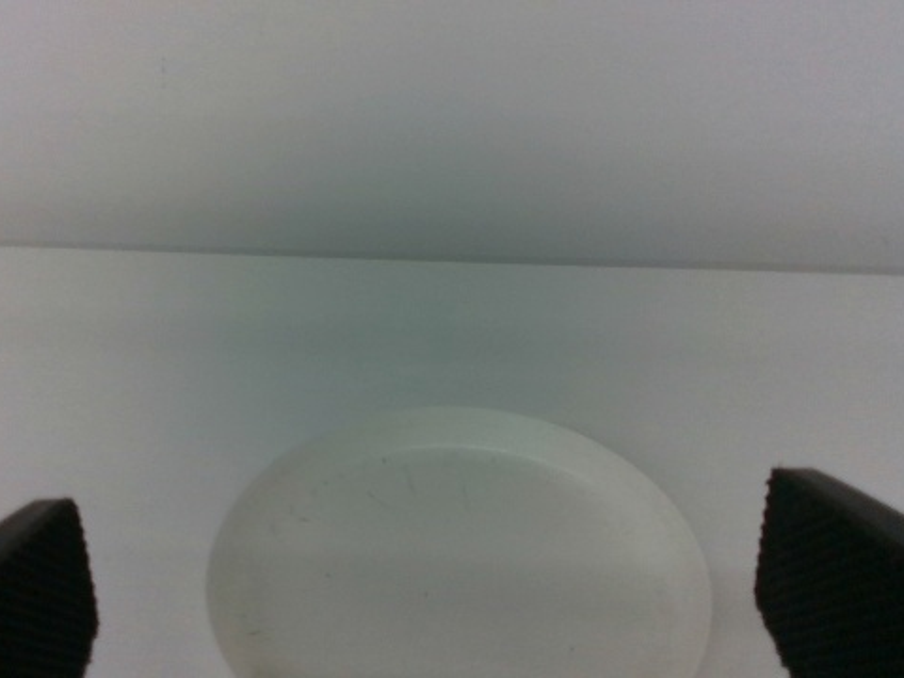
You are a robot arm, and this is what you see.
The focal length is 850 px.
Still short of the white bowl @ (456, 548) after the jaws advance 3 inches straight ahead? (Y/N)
Y.
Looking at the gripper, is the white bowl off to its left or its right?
Right.
